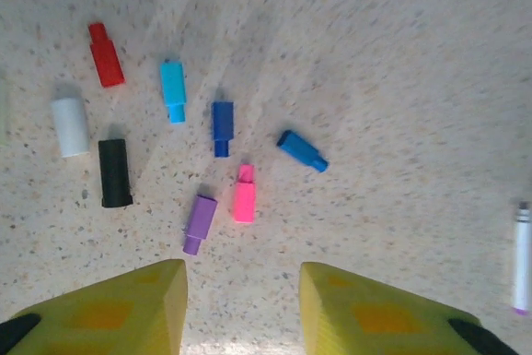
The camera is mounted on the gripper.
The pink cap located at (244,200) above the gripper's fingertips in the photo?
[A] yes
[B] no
A
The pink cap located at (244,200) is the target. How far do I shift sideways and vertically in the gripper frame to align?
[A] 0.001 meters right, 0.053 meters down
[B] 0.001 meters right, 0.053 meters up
A
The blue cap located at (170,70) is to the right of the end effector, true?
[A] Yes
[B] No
B
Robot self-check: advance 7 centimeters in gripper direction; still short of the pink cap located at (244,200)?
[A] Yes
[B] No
A
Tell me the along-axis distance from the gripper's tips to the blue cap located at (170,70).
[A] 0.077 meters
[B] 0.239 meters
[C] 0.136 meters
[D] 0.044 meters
C
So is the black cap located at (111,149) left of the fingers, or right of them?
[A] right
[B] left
B
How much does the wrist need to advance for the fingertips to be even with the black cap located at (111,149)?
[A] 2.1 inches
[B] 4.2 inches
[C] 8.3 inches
B
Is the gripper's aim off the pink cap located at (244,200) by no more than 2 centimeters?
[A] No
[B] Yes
A
